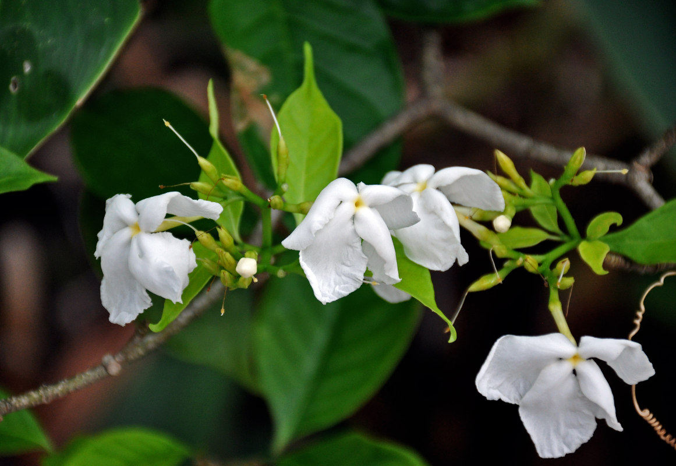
Q1. Please report the distance between the lens and the white petal at (335, 257).
A1. That's 167 millimetres.

